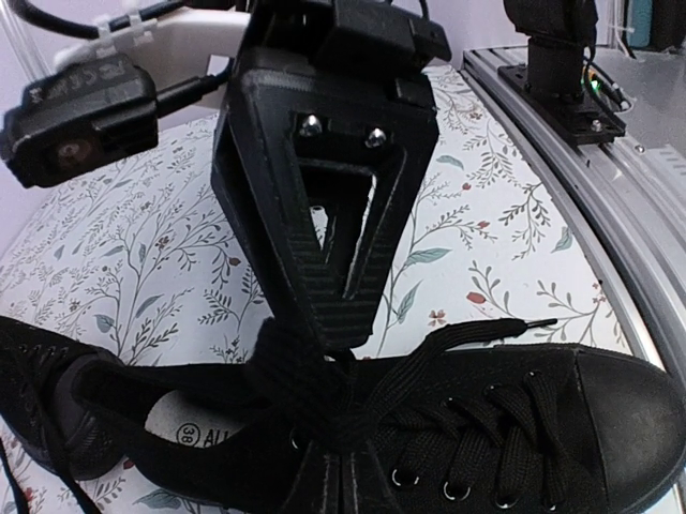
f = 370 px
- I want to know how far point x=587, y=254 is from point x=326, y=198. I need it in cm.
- 19.8 cm
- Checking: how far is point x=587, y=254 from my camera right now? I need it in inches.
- It's roughly 8.5 in from the lens.
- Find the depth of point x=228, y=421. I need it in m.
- Approximately 0.151 m.
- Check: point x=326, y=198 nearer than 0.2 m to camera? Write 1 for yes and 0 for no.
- 1
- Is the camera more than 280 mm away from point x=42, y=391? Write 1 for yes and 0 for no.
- 0
